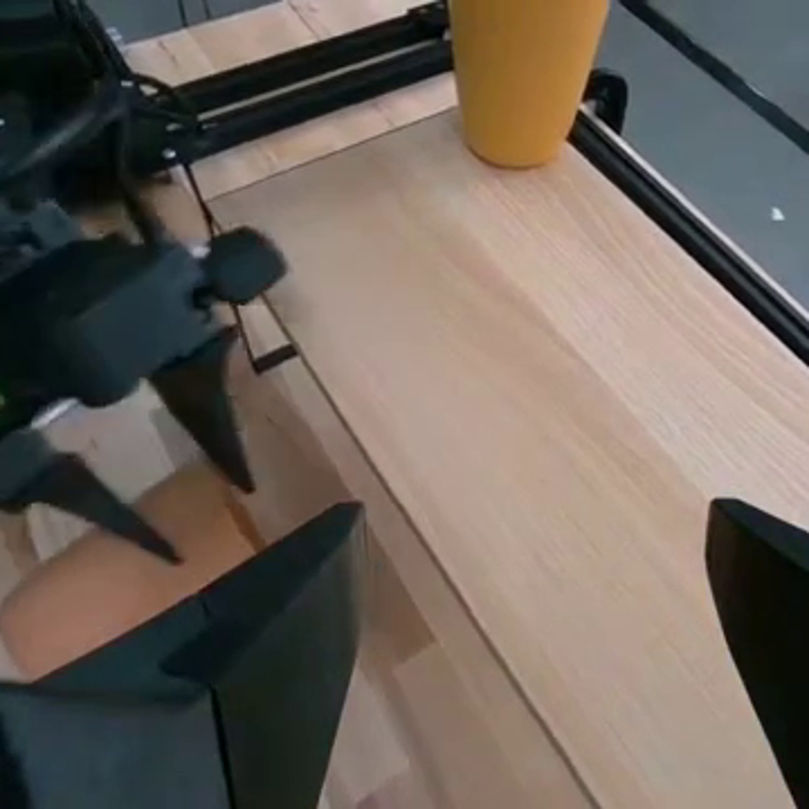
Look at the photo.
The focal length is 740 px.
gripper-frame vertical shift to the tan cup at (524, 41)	Up by 10 centimeters
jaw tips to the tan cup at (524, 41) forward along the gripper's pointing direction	31 centimeters
